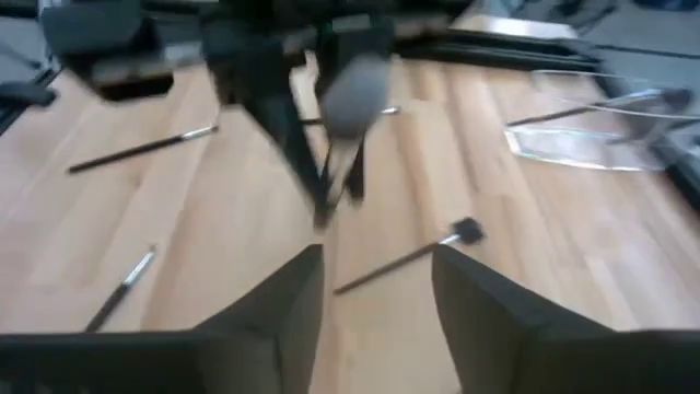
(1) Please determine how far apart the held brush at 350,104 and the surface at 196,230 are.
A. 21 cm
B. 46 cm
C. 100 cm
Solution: A
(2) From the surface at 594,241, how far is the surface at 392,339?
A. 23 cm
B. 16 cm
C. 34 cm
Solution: A
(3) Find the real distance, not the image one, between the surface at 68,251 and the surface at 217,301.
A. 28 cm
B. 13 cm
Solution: B
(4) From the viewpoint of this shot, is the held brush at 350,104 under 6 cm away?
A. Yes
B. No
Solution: B
